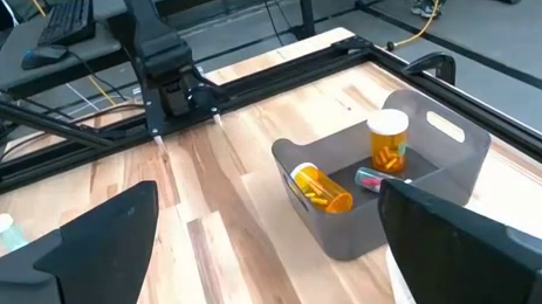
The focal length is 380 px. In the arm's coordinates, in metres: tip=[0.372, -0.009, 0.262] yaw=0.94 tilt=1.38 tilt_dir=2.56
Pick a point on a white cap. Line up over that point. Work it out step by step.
White cap: at (389, 119)
Going straight down, the gripper lands: below the image
Offset right in the image ~ 0.127 m
Offset up in the image ~ 0.307 m
Image right, in the arm's axes = (cos(yaw), sin(yaw)) = (cos(0.94), sin(0.94)) = (0.590, 0.808)
Image up, in the arm's axes = (-sin(yaw), cos(yaw)) = (-0.808, 0.590)
Move = offset right * image right + offset up * image up = 0.127 * (0.590, 0.808) + 0.307 * (-0.808, 0.590) = (-0.173, 0.284) m
Goal = tip + move = (0.372, -0.009) + (-0.173, 0.284) = (0.199, 0.275) m
Distance to move = sqrt((-0.173)**2 + 0.284**2) = 0.333 m
Lined up already (within 0.02 m)? 0.333 >= 0.02, so no
